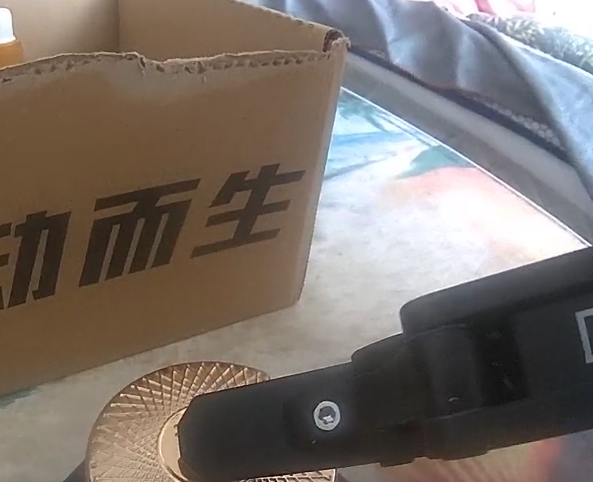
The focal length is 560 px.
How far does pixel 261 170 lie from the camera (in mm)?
174

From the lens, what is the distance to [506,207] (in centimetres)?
34.1

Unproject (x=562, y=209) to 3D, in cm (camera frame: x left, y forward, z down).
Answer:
(-20.0, 39.3, -3.0)

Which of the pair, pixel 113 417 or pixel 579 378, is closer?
pixel 579 378

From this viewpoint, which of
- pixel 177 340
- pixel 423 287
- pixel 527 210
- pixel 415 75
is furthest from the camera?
pixel 415 75

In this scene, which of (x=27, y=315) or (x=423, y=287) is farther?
(x=423, y=287)

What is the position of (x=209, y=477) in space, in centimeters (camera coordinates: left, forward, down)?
(1.6, 9.7, 4.4)

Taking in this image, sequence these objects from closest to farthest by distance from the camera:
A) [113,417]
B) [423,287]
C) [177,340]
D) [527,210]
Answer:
[113,417], [177,340], [423,287], [527,210]

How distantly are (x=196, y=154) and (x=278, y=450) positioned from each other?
0.095m

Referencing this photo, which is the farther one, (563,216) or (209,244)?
(563,216)

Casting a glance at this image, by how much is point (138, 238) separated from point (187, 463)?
0.259ft

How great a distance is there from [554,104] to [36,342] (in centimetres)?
40.6

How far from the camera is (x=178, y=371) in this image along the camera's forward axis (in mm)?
126

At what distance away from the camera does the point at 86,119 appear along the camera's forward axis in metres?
0.132

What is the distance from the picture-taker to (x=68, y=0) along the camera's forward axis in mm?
291

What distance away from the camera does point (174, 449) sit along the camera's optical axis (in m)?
0.108

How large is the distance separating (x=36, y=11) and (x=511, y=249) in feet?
0.972

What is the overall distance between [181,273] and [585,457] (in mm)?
162

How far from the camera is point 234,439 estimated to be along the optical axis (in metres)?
0.090

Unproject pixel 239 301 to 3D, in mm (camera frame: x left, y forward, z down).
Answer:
(21, 205, 22)

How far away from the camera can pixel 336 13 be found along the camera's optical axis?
63.5 cm

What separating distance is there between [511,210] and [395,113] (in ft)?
0.706

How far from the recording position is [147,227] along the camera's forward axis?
0.162 m
